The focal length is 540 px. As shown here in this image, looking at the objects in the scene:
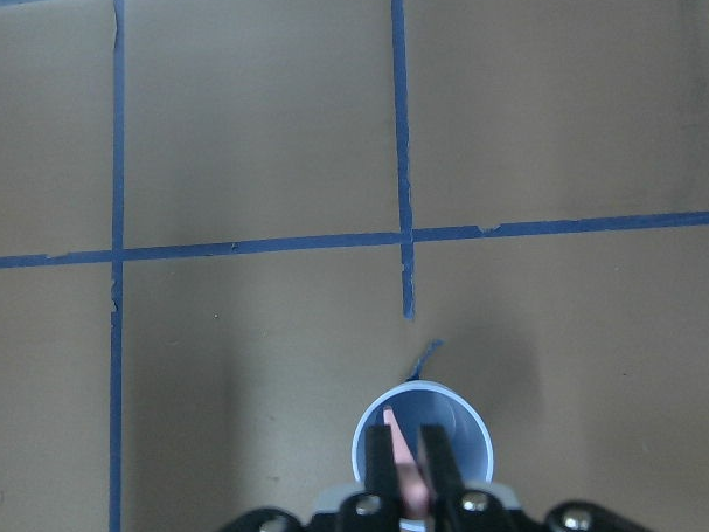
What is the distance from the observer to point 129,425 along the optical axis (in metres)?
0.442

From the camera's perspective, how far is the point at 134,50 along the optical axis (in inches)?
18.55

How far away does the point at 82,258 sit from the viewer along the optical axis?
1.514 feet

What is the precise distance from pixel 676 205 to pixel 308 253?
27.7cm

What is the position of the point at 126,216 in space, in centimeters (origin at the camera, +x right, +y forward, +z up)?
(-19.1, 45.8, 4.1)

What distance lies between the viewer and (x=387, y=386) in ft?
1.353

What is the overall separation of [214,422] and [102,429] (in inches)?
3.77

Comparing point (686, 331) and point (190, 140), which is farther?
point (190, 140)

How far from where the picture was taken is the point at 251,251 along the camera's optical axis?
43.9 cm

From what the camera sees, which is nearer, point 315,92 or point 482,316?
point 482,316

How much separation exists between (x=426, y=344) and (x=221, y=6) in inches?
13.00

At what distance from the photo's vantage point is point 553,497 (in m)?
0.386

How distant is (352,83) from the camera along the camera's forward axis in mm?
438

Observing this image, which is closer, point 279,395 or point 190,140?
point 279,395

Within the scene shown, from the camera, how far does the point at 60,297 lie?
18.16 inches

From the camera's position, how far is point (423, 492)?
5.36 inches

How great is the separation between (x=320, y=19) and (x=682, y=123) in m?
0.292

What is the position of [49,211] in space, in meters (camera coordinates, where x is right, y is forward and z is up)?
(-0.262, 0.470, 0.047)

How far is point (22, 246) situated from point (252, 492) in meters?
0.287

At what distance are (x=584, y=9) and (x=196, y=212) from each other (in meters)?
0.345

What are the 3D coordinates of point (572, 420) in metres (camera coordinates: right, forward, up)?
(0.157, 0.389, -0.111)
